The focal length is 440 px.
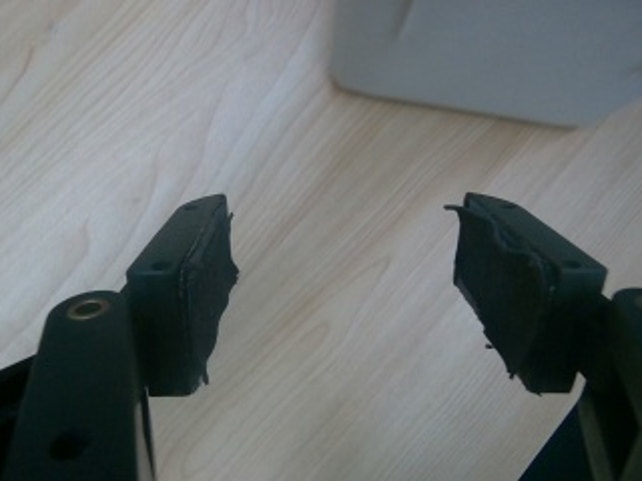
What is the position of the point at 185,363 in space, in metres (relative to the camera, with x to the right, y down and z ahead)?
(-0.025, 0.023, 0.079)

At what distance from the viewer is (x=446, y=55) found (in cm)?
20.1

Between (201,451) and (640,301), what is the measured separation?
0.208m

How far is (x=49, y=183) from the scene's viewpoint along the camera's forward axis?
233 millimetres

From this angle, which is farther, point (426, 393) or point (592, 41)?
point (426, 393)

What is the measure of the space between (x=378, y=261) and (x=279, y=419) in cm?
9.7

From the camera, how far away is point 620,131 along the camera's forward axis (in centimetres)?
26.0

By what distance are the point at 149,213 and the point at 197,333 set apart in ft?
0.560

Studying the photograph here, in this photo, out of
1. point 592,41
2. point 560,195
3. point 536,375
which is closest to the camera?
point 536,375

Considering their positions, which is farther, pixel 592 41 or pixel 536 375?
pixel 592 41

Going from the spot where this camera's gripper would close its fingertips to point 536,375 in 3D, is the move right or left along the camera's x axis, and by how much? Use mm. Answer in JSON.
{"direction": "right", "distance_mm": 36}

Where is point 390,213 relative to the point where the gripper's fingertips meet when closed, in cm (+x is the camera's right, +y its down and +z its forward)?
(3.5, -1.0, 13.4)

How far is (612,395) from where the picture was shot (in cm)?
6.8

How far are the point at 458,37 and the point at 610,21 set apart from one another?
56mm

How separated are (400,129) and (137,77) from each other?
0.501 ft

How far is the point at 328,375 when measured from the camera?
8.95 inches

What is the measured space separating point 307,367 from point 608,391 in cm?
17.2

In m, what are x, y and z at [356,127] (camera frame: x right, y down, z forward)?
(0.020, -0.065, 0.249)

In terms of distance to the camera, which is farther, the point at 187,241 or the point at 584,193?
the point at 584,193

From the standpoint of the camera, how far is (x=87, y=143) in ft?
0.779

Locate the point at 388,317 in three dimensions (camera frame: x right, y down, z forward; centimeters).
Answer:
(3.6, 4.1, 23.4)

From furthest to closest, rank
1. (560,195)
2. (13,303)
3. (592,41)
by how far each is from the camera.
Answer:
(560,195) > (13,303) > (592,41)

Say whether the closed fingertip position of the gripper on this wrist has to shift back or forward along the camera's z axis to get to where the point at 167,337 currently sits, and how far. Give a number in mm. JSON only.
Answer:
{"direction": "back", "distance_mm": 30}

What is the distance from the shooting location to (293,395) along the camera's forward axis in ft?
0.737

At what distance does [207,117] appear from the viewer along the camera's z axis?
0.244 meters

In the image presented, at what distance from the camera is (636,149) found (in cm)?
25.9

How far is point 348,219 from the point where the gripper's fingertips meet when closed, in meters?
0.133
